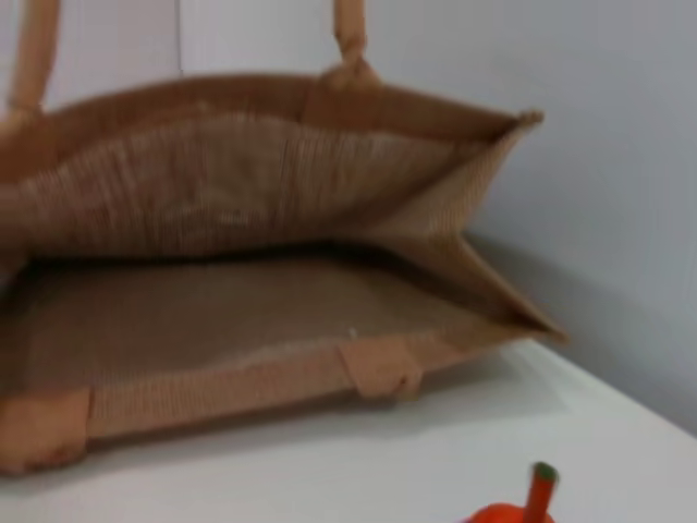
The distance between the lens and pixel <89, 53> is 89 cm.
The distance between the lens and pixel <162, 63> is 90 cm.
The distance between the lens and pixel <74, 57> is 88 cm.
